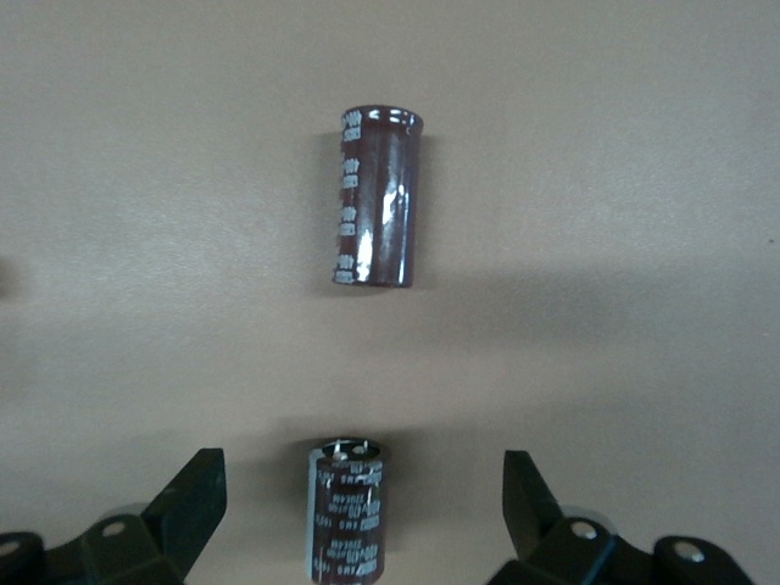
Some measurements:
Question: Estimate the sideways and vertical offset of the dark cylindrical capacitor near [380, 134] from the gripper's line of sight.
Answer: right 6 mm; up 117 mm

